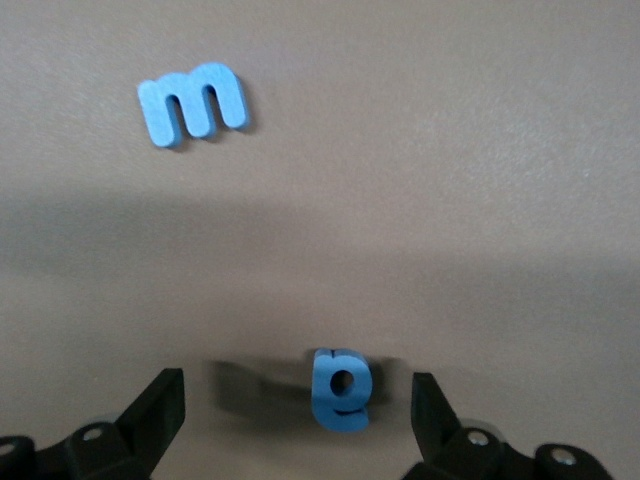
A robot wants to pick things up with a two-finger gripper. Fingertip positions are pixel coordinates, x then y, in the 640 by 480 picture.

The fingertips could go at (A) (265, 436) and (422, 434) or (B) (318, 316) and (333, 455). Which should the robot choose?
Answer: B

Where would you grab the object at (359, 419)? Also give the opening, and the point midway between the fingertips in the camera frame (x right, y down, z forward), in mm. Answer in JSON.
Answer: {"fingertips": [[286, 384], [394, 389]], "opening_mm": 44, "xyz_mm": [7, 58, 158]}

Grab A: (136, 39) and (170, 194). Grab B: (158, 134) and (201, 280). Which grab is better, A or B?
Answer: A

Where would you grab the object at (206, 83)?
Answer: [[182, 45], [214, 169]]

